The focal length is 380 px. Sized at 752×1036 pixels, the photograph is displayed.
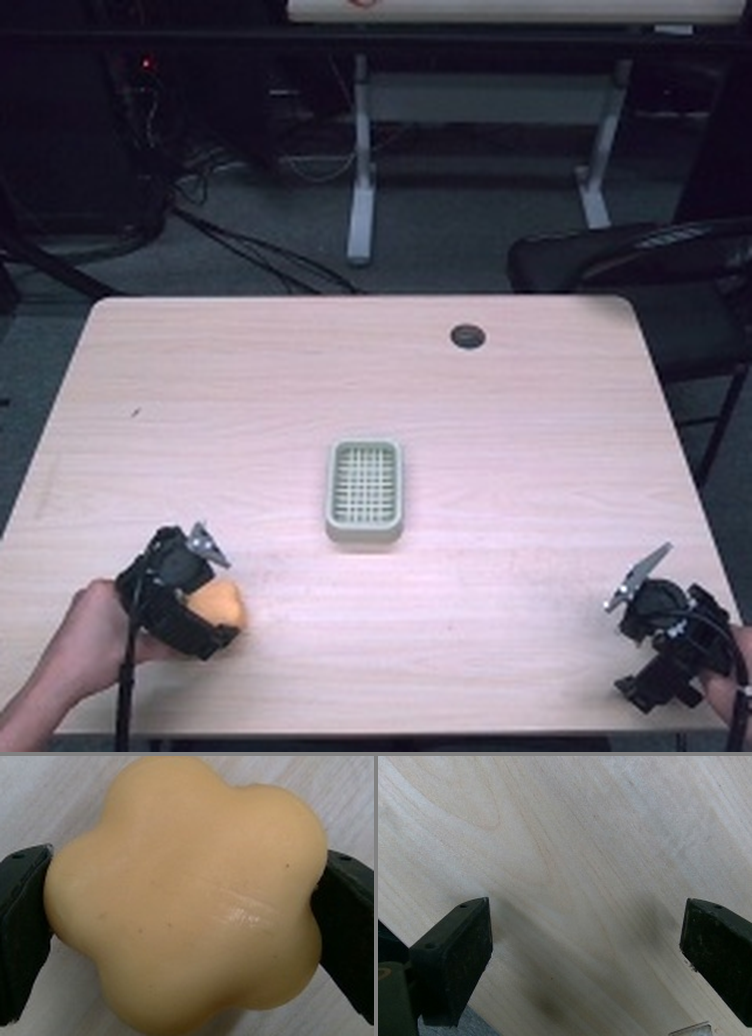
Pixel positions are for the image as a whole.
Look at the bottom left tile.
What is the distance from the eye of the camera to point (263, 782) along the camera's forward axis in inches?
4.67

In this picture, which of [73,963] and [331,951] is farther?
[73,963]

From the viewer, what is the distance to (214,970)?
0.077 m

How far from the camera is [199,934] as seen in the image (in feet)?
0.252

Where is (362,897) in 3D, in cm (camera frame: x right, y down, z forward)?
(3.5, 0.0, 7.9)

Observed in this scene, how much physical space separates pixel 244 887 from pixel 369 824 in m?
0.067

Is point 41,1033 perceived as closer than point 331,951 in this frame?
No

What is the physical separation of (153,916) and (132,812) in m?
0.023

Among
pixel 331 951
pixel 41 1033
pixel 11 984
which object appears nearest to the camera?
pixel 11 984

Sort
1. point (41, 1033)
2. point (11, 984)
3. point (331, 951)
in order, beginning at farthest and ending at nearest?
point (41, 1033) → point (331, 951) → point (11, 984)

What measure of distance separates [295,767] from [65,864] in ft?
0.262

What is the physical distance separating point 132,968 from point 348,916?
4.7 cm

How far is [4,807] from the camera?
110 mm

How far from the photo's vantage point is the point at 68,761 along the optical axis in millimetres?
112

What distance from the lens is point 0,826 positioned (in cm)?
11.0

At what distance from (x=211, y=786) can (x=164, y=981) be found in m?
0.043

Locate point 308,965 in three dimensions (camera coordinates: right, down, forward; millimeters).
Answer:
(27, 15, 88)

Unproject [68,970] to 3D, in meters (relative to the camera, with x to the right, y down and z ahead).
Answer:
(-0.036, 0.023, 0.115)

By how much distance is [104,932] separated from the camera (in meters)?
0.077

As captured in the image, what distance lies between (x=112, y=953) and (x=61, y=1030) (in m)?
0.054

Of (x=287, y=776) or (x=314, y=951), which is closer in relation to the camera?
(x=314, y=951)

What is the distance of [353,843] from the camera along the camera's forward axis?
0.123 meters

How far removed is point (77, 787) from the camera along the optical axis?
11.2 cm
